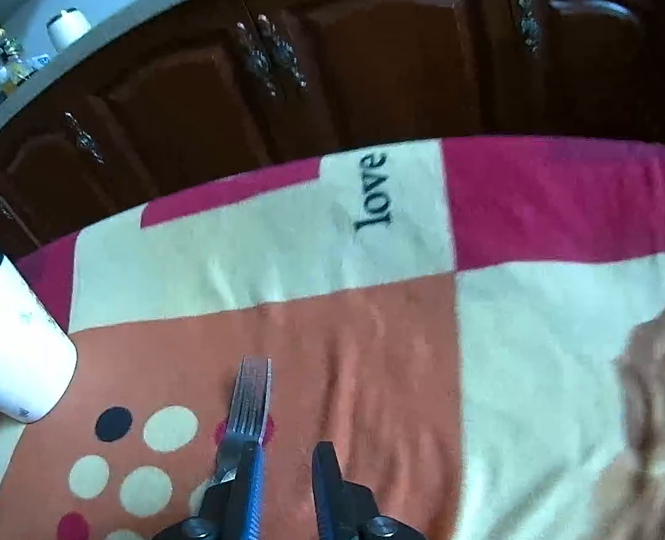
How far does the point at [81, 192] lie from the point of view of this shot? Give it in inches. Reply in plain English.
The camera sees the point at [81, 192] at a depth of 29.4 inches.
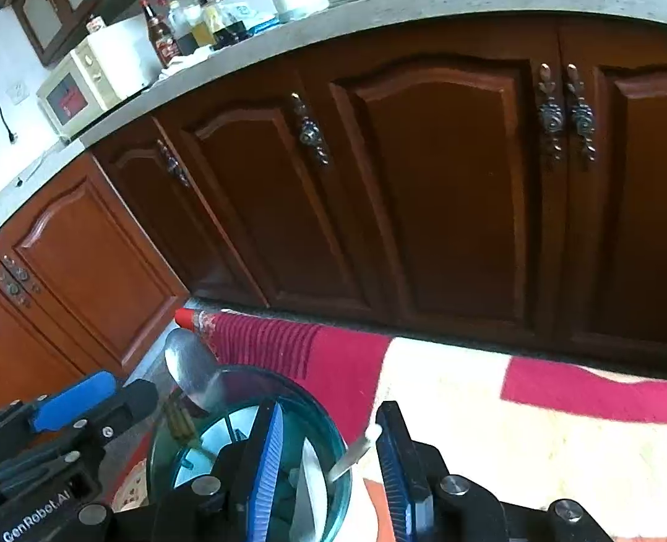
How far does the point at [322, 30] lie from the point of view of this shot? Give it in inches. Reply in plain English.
The camera sees the point at [322, 30] at a depth of 18.9 inches.
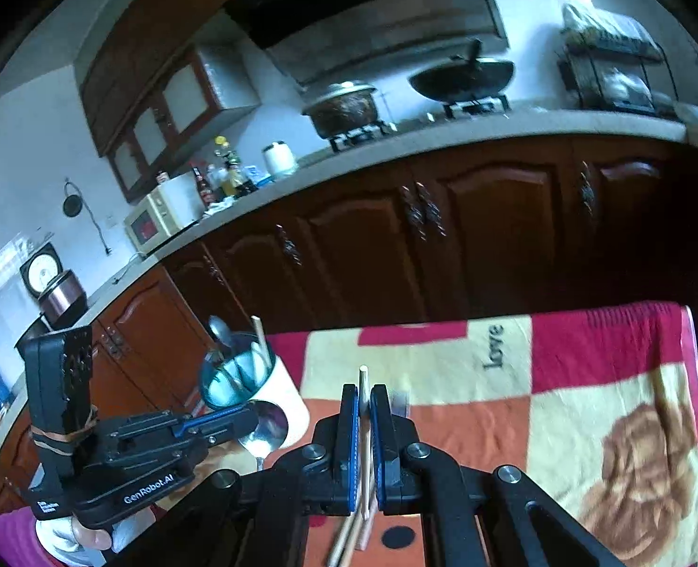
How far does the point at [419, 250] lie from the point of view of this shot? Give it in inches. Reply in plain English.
The camera sees the point at [419, 250] at a depth of 29.7 inches.
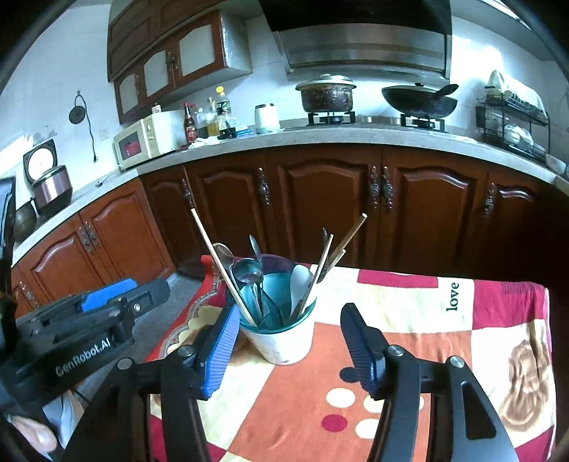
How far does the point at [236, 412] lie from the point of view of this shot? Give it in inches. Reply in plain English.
The camera sees the point at [236, 412] at a depth of 10.0 inches.
